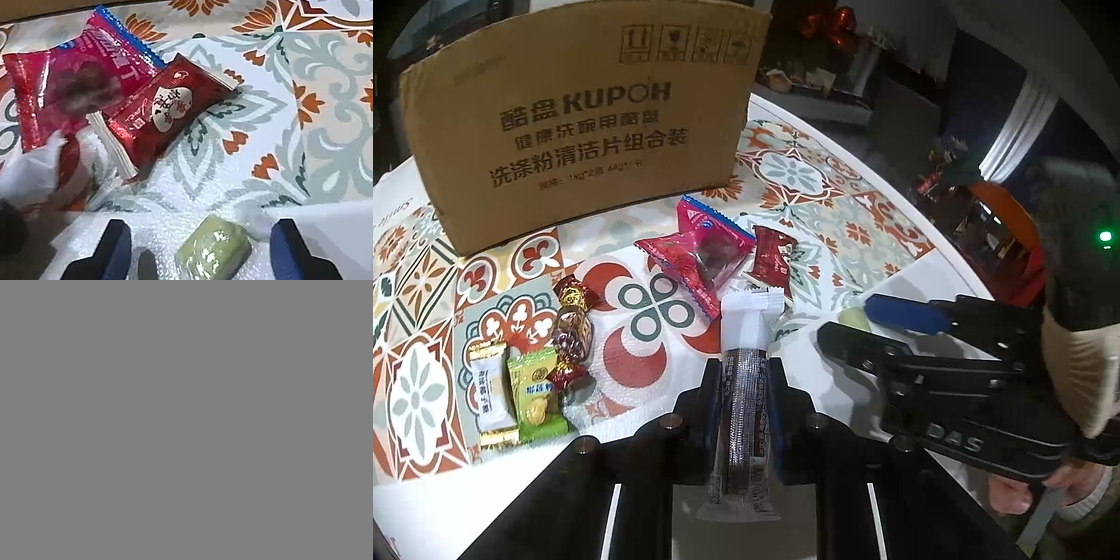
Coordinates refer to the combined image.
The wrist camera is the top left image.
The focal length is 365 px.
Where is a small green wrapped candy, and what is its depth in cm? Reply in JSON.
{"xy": [213, 255], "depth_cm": 11.8}
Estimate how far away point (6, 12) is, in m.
0.223
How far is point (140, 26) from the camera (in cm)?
20.5
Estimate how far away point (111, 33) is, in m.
0.170
